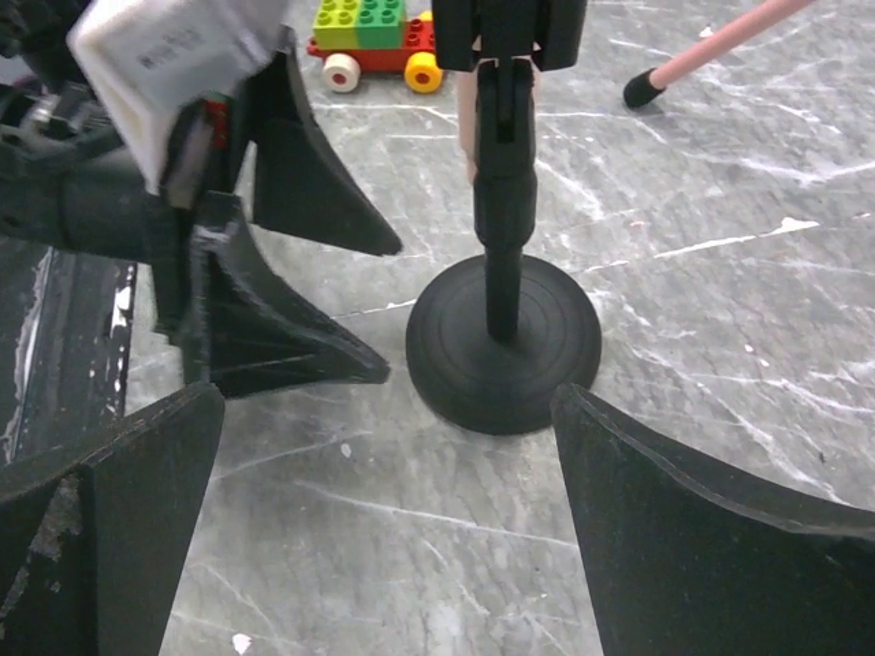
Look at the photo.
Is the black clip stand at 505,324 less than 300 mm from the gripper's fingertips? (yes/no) Yes
